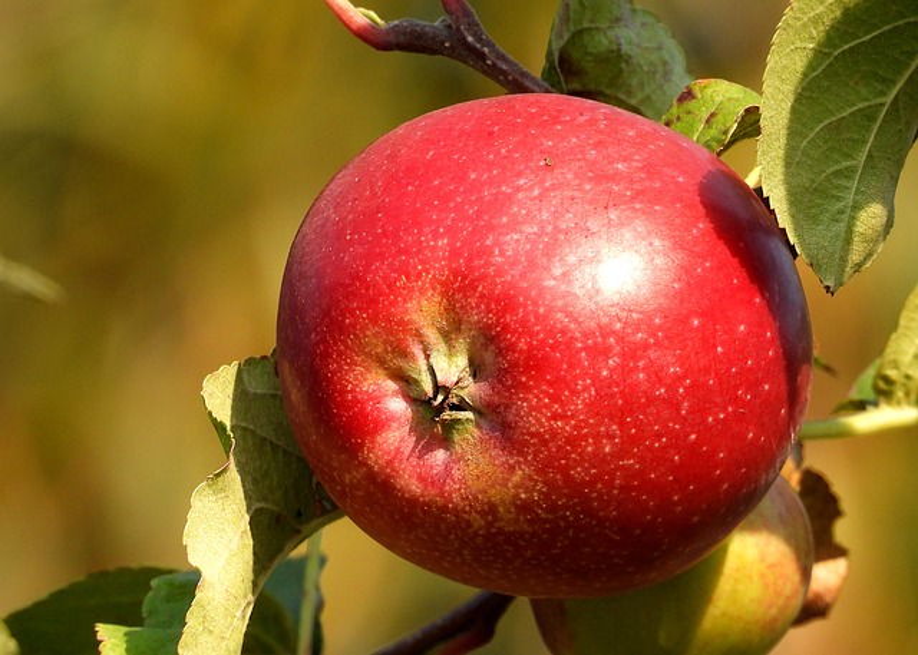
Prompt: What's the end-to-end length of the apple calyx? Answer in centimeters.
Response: The longest side of the apple calyx is approximately 1.1 centimeters.

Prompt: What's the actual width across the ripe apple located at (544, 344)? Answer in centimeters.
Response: The real width of the ripe apple located at (544, 344) is roughly 7.1 centimeters.

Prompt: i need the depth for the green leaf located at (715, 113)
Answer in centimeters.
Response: The green leaf located at (715, 113) sits 31.1 centimeters from the camera.

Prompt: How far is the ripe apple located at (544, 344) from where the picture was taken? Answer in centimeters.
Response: Seen from the camera, the ripe apple located at (544, 344) lies at a depth of 26.1 centimeters.

